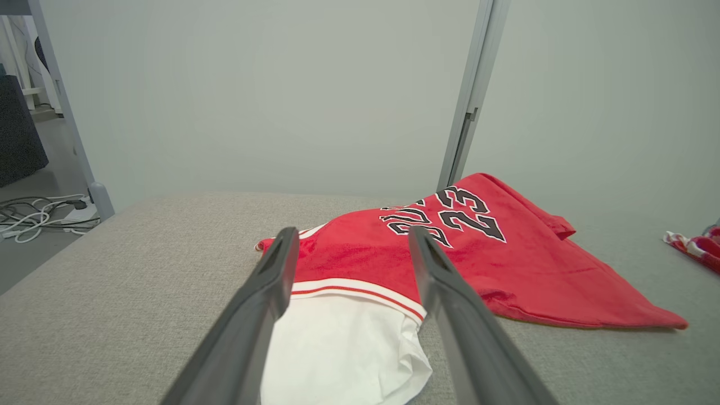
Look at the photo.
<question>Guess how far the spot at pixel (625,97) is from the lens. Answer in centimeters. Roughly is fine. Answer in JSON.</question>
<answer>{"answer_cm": 70}</answer>
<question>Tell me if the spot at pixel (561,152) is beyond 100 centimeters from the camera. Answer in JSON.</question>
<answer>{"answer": false}</answer>
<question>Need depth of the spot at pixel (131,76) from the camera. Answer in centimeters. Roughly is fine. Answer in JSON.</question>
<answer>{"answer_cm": 62}</answer>
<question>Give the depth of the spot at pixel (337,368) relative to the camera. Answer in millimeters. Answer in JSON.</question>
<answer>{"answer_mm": 199}</answer>
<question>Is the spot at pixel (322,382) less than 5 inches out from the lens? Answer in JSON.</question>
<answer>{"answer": false}</answer>
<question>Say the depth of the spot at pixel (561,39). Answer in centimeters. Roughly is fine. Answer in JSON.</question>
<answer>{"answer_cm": 64}</answer>
